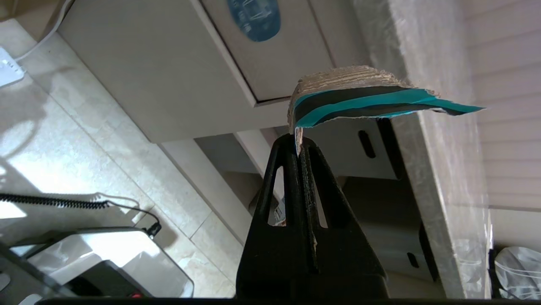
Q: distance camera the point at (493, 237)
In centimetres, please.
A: 105 centimetres.
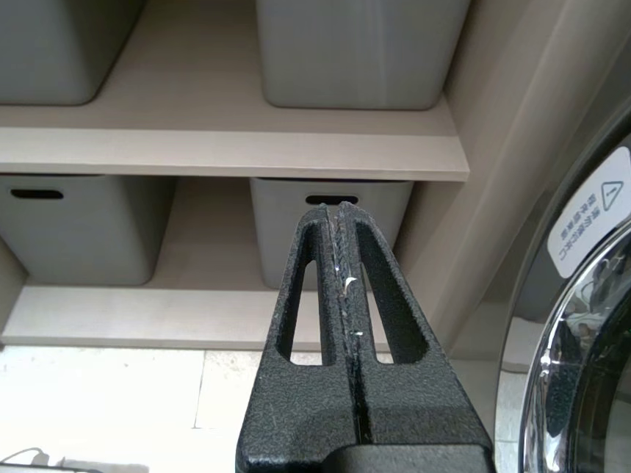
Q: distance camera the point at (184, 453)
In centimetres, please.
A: 75 centimetres.
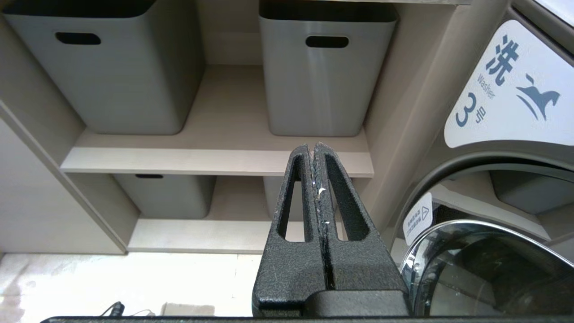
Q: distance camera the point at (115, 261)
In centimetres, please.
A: 95 centimetres.
